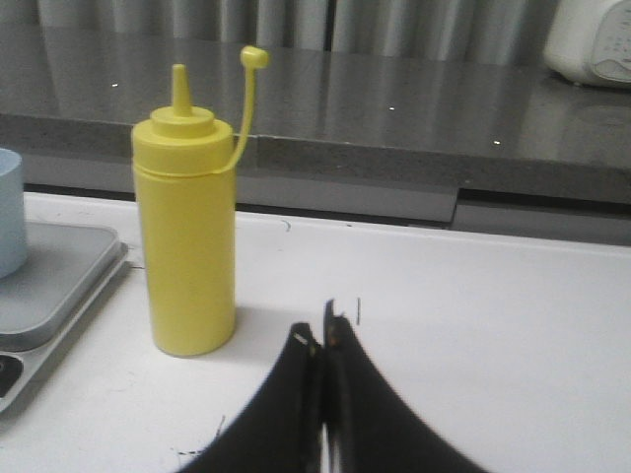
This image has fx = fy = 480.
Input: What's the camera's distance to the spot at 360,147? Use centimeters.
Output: 50.6
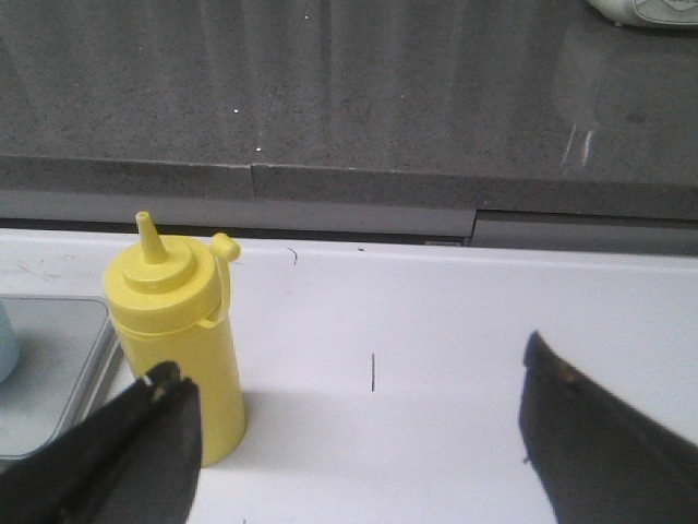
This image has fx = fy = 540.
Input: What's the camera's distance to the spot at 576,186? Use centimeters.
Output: 50.0
